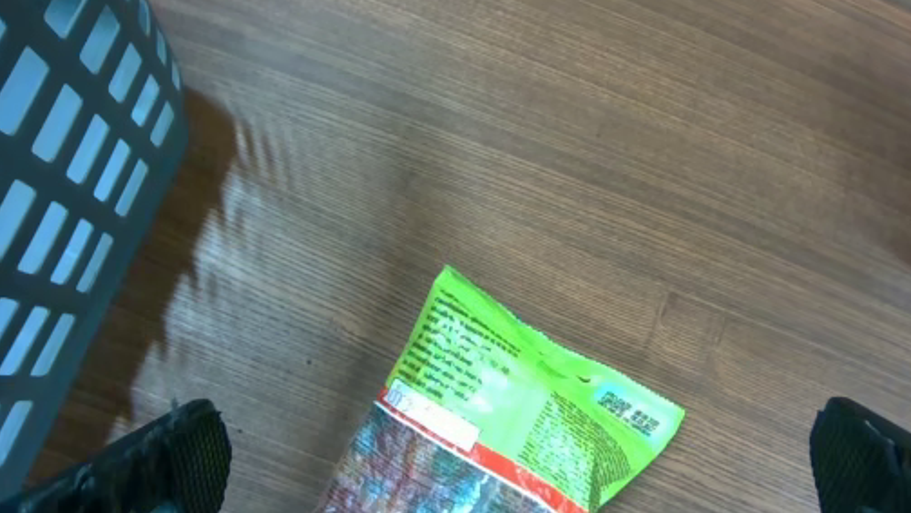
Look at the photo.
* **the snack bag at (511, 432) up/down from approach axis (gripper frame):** Down: 13 centimetres.
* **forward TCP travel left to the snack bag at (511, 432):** 13 centimetres.
